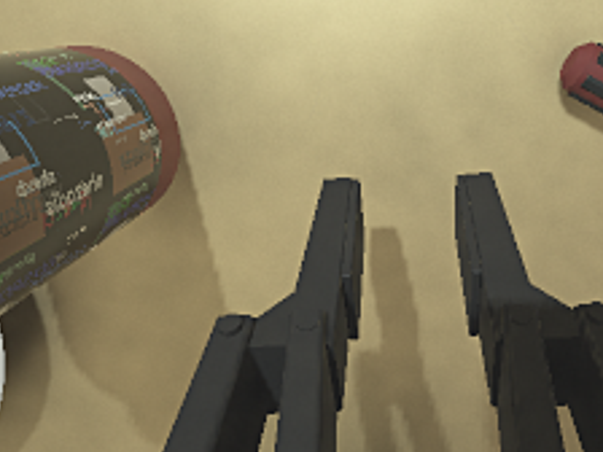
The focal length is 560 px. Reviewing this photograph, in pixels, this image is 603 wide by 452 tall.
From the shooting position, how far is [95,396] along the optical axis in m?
0.26

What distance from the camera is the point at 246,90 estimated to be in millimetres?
196

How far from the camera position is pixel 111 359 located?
0.826ft

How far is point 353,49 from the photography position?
18.2 centimetres

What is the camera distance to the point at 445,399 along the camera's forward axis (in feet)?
0.74
